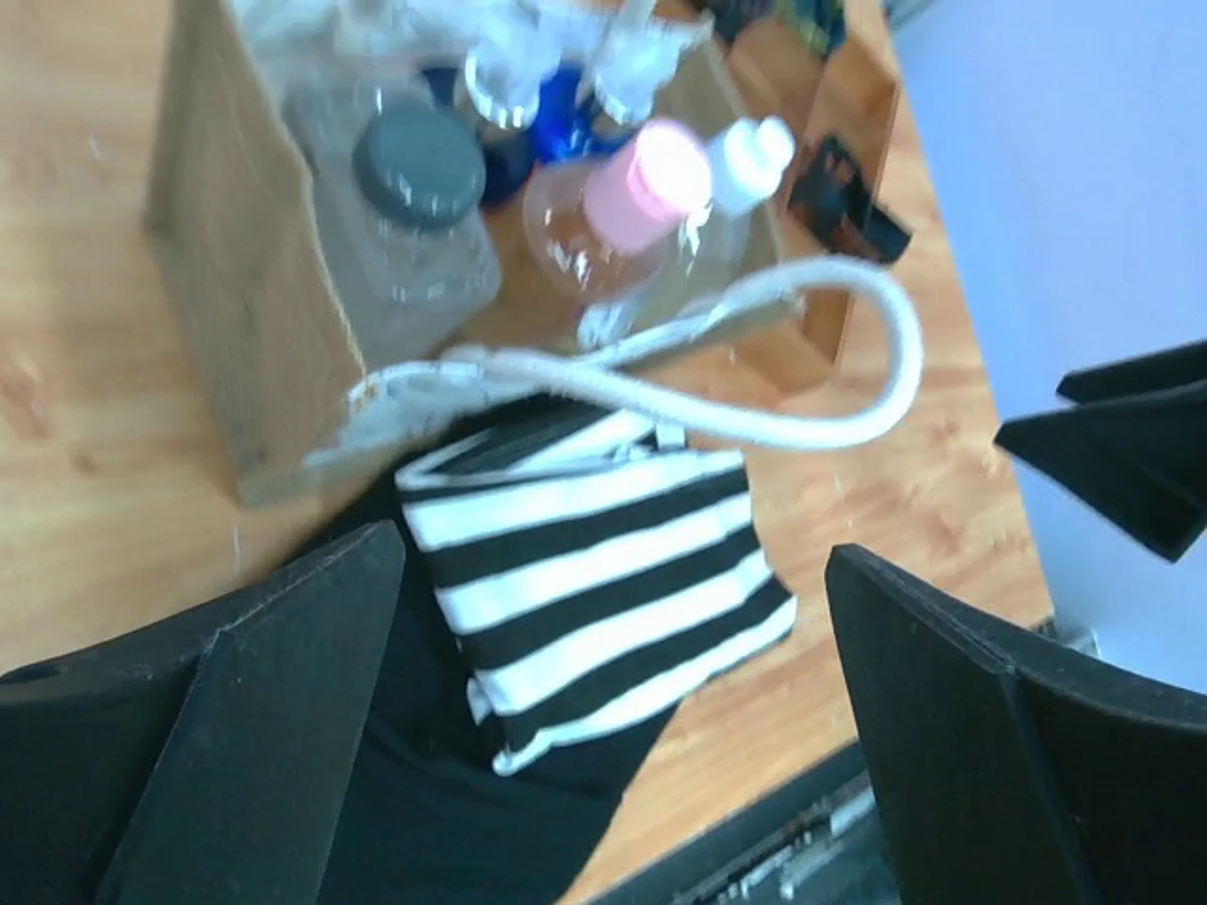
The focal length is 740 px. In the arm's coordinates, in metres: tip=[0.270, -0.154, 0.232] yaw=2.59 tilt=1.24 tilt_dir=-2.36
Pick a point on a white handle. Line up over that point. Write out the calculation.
White handle: at (579, 378)
Where the gripper would land: (322, 616)
Error right in the picture ~ 0.018 m
Error up in the picture ~ 0.058 m
Picture right, in the arm's axes = (cos(yaw), sin(yaw)) = (cos(2.59), sin(2.59)) = (-0.852, 0.524)
Picture up, in the arm's axes = (-sin(yaw), cos(yaw)) = (-0.524, -0.852)
Move = error right * picture right + error up * picture up = 0.018 * (-0.852, 0.524) + 0.058 * (-0.524, -0.852) = (-0.046, -0.040) m
Goal = tip + move = (0.270, -0.154) + (-0.046, -0.040) = (0.224, -0.194) m
Length of the move = sqrt((-0.046)**2 + (-0.040)**2) = 0.061 m
Lined up before the move (within 0.02 m)? 0.061 >= 0.02, so no
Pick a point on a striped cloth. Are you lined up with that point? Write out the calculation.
Striped cloth: at (600, 574)
Where the gripper would land: (322, 616)
Error right in the picture ~ 0.118 m
Error up in the picture ~ 0.027 m
Picture right, in the arm's axes = (cos(yaw), sin(yaw)) = (cos(2.59), sin(2.59)) = (-0.852, 0.524)
Picture up, in the arm's axes = (-sin(yaw), cos(yaw)) = (-0.524, -0.852)
Move = error right * picture right + error up * picture up = 0.118 * (-0.852, 0.524) + 0.027 * (-0.524, -0.852) = (-0.115, 0.039) m
Goal = tip + move = (0.270, -0.154) + (-0.115, 0.039) = (0.155, -0.115) m
Length of the move = sqrt((-0.115)**2 + 0.039**2) = 0.121 m
Lined up (within 0.02 m)? 0.121 >= 0.02, so no
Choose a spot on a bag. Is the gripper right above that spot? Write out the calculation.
Bag: at (219, 161)
Where the gripper would land: (322, 616)
Error right in the picture ~ -0.080 m
Error up in the picture ~ 0.134 m
Picture right, in the arm's axes = (cos(yaw), sin(yaw)) = (cos(2.59), sin(2.59)) = (-0.852, 0.524)
Picture up, in the arm's axes = (-sin(yaw), cos(yaw)) = (-0.524, -0.852)
Move = error right * picture right + error up * picture up = -0.080 * (-0.852, 0.524) + 0.134 * (-0.524, -0.852) = (-0.002, -0.156) m
Goal = tip + move = (0.270, -0.154) + (-0.002, -0.156) = (0.268, -0.310) m
Length of the move = sqrt((-0.002)**2 + (-0.156)**2) = 0.156 m
Lined up (within 0.02 m)? 0.156 >= 0.02, so no
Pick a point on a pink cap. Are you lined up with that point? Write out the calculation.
Pink cap: at (638, 197)
Where the gripper would land: (322, 616)
Error right in the picture ~ 0.028 m
Error up in the picture ~ 0.116 m
Picture right, in the arm's axes = (cos(yaw), sin(yaw)) = (cos(2.59), sin(2.59)) = (-0.852, 0.524)
Picture up, in the arm's axes = (-sin(yaw), cos(yaw)) = (-0.524, -0.852)
Move = error right * picture right + error up * picture up = 0.028 * (-0.852, 0.524) + 0.116 * (-0.524, -0.852) = (-0.085, -0.084) m
Goal = tip + move = (0.270, -0.154) + (-0.085, -0.084) = (0.185, -0.238) m
Length of the move = sqrt((-0.085)**2 + (-0.084)**2) = 0.120 m
Lined up (within 0.02 m)? 0.120 >= 0.02, so no
